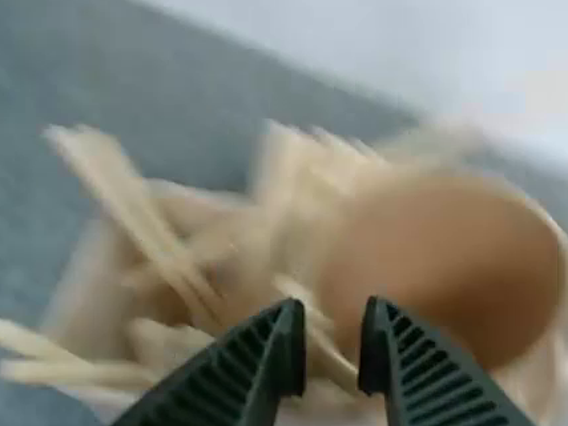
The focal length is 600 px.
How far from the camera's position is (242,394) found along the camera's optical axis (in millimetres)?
102

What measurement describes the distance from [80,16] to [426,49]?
0.34m

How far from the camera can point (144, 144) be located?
18.44 inches

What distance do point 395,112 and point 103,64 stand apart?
257 mm

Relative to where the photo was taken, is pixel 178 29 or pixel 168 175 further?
pixel 178 29

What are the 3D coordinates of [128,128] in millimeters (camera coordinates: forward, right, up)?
(481, -120, 66)

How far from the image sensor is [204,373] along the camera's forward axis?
0.10 metres

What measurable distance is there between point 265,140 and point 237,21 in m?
0.15

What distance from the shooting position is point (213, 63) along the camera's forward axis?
1.738ft

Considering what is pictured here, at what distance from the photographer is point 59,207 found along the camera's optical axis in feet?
1.42

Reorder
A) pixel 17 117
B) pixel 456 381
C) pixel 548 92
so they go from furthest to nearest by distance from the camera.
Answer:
pixel 17 117
pixel 548 92
pixel 456 381

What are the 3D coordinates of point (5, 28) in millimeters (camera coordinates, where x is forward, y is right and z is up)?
(580, -254, 170)

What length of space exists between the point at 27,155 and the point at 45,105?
5.7 centimetres

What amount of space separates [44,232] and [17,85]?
170 mm

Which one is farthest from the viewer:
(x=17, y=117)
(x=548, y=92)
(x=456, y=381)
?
(x=17, y=117)

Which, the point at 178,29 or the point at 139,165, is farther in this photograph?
the point at 178,29

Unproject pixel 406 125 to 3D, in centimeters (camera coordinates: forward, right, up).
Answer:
(46.6, 9.7, 6.9)

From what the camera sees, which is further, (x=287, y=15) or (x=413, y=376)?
(x=287, y=15)

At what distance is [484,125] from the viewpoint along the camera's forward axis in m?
0.46

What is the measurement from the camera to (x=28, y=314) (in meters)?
0.38

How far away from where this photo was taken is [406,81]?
1.566 ft

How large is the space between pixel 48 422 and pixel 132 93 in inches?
10.67

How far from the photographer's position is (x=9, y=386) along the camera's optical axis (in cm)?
35.0
